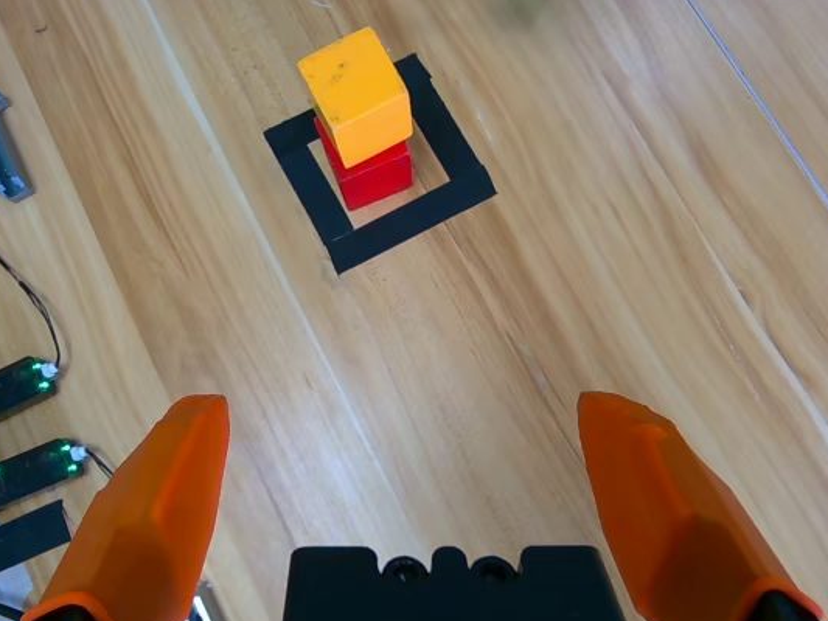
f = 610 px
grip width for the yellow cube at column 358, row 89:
0.040 meters
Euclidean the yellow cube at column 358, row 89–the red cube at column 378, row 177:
0.057 meters
